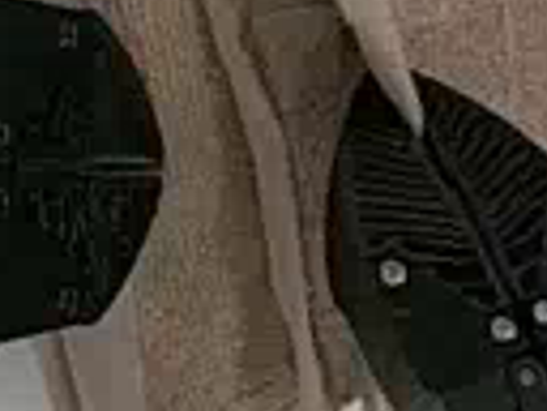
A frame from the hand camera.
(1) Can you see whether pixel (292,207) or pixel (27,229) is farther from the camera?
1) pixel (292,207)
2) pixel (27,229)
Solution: 1
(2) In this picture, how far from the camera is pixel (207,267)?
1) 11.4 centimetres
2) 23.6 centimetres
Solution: 2
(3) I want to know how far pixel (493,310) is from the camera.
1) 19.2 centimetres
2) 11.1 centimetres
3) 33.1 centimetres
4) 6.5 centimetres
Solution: 1
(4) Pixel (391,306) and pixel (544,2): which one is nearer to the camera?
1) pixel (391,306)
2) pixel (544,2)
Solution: 1
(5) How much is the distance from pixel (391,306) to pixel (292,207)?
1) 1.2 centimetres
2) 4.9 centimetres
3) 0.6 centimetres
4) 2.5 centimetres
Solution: 2
